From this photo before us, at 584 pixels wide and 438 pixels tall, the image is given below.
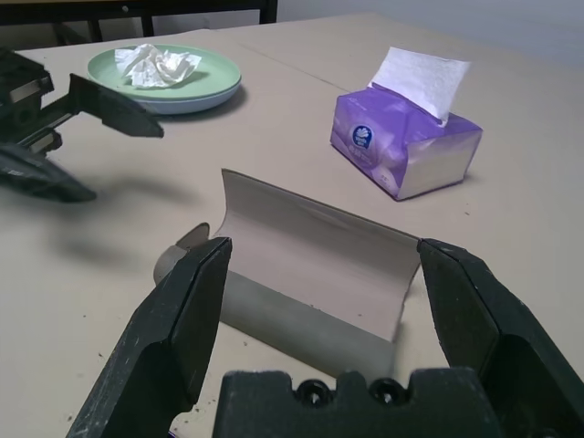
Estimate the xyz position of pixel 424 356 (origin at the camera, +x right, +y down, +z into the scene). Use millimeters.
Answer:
(83, 85, 217)

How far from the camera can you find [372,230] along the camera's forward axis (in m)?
0.230

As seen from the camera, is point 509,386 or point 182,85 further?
point 182,85

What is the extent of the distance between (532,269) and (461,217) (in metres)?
0.072

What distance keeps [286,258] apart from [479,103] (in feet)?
1.628

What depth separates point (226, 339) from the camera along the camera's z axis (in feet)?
0.691

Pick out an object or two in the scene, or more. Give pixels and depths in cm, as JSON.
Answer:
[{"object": "blue plate", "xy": [187, 98], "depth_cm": 40.4}]

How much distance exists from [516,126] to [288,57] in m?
0.400

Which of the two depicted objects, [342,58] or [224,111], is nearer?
[224,111]

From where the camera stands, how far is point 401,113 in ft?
1.131

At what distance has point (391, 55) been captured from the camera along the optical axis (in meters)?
0.382

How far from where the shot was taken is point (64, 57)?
540 millimetres

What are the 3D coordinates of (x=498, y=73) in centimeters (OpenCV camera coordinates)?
(43.6, -29.8, 74.0)

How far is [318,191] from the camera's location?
0.339m

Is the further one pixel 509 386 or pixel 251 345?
pixel 251 345

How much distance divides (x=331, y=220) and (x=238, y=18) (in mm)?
1677

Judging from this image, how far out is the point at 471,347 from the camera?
8.7 centimetres

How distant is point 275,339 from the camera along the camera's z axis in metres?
0.206
